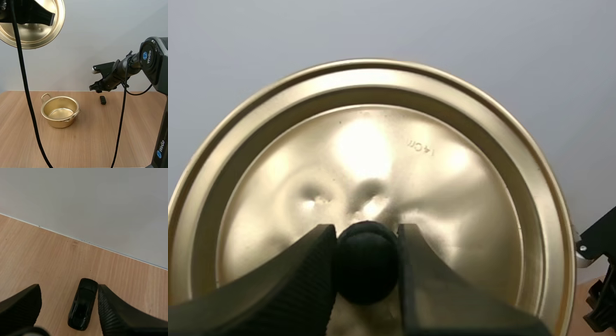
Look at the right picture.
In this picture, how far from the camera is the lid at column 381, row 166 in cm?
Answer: 15.2
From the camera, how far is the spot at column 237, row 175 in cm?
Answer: 15.3
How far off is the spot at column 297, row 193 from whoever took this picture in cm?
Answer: 15.1
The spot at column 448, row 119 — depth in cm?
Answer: 15.4
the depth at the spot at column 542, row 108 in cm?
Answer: 46.5
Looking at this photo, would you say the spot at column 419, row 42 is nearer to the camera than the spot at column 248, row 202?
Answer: no
